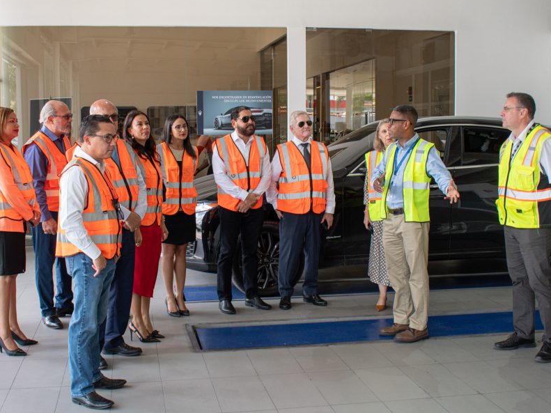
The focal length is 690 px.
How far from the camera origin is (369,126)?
7.16 meters

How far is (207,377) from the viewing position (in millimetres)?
4523

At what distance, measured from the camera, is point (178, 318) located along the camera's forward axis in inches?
236

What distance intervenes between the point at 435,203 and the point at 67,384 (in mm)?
3913

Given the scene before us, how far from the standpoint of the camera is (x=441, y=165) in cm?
517

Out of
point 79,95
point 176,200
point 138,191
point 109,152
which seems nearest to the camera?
point 109,152

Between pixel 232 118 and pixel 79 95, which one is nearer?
pixel 232 118

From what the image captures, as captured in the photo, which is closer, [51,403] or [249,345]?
[51,403]

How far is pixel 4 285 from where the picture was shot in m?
4.82

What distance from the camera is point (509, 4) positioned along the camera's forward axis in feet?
32.6

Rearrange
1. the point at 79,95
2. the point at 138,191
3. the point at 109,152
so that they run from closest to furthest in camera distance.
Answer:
the point at 109,152, the point at 138,191, the point at 79,95

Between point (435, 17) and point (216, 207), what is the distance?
493cm

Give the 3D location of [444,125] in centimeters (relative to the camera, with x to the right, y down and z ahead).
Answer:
(168, -80, 687)

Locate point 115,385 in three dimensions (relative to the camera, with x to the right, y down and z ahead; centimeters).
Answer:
(-99, 111, 428)

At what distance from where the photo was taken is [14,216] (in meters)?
4.83

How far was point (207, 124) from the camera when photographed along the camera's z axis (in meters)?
9.34

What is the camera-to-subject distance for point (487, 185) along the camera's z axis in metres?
6.90

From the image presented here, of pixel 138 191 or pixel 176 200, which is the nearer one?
pixel 138 191

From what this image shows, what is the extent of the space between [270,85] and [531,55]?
12.8 ft

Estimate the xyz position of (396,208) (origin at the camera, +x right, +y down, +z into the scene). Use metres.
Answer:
(0.93, 0.02, 5.34)

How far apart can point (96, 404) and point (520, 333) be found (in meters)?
3.11

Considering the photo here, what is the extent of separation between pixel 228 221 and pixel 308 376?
1908 mm

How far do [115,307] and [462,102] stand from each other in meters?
6.67
